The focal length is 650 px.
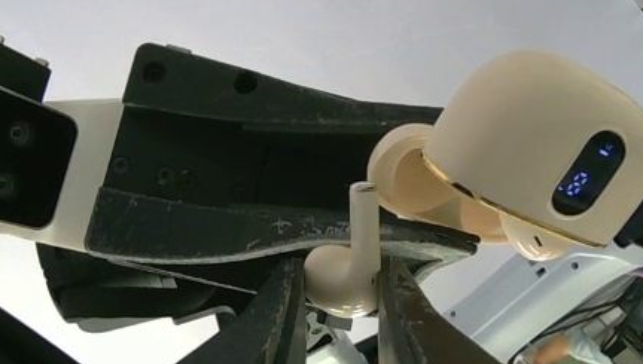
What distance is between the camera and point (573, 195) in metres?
0.125

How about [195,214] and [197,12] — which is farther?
[197,12]

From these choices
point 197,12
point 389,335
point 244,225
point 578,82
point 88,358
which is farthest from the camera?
point 88,358

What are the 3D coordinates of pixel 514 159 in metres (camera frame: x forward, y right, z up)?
(0.120, 0.036, 0.004)

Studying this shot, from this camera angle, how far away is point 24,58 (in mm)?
225

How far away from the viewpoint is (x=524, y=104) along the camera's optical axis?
11.7cm

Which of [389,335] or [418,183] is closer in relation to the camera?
[389,335]

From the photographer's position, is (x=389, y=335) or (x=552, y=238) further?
(x=552, y=238)

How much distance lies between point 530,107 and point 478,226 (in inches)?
1.51

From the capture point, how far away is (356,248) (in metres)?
0.136

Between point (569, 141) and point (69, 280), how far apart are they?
9.44 inches

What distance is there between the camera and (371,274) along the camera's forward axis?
0.444 ft

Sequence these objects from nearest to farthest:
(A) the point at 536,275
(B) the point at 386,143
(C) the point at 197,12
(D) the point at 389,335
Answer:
(D) the point at 389,335 < (B) the point at 386,143 < (A) the point at 536,275 < (C) the point at 197,12

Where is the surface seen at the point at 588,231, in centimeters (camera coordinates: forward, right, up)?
(13.1, 5.5, -1.0)

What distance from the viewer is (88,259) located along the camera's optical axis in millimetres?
286

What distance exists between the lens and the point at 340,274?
5.42 inches

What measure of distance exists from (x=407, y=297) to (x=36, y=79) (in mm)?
174

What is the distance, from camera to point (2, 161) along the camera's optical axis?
0.702 ft

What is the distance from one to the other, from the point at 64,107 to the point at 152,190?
46 mm

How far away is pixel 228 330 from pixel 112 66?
0.752 meters

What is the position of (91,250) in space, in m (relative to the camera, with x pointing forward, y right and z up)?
(0.203, -0.071, -0.021)

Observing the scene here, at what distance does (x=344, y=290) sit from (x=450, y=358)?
2.18 inches

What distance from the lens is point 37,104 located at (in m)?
0.220
